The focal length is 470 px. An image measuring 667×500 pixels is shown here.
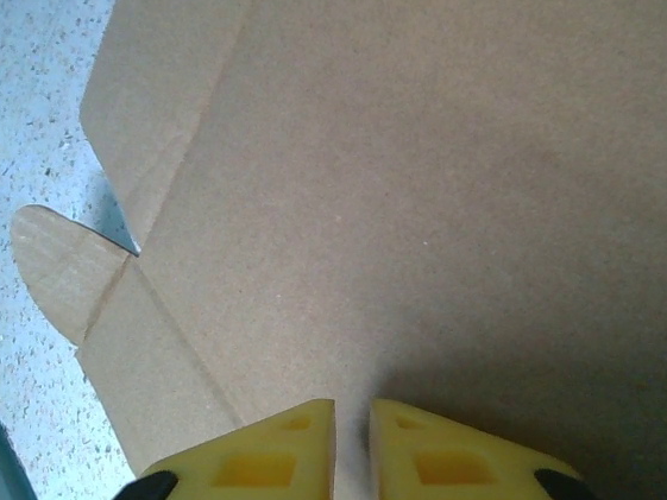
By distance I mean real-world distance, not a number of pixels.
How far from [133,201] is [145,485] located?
120 mm

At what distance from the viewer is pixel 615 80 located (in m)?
0.07

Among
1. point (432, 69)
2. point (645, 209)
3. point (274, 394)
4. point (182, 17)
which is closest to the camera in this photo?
point (645, 209)

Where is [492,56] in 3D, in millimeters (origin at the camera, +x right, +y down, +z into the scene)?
(30, -36, 86)

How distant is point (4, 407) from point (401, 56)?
0.800ft

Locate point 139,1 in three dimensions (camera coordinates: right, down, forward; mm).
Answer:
(-69, -88, 165)

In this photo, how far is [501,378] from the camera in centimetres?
8.3

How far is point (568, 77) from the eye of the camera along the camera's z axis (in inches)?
3.06

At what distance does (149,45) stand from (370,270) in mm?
119

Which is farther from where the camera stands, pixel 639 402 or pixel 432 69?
pixel 432 69

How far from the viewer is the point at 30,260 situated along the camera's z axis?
0.17m

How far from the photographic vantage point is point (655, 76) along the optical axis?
2.78 inches

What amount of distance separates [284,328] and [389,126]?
0.05 meters

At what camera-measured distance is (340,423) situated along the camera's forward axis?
0.10m

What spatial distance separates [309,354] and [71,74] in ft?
0.56

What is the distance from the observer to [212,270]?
13.3 cm

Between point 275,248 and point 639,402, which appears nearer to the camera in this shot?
point 639,402

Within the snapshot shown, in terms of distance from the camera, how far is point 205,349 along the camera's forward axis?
0.13 meters

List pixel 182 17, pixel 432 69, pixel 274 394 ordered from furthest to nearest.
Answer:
pixel 182 17, pixel 274 394, pixel 432 69

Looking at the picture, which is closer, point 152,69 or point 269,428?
point 269,428

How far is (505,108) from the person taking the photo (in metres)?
0.08

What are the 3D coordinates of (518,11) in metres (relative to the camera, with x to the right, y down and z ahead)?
(0.034, -0.043, 0.083)

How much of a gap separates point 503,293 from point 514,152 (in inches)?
1.00
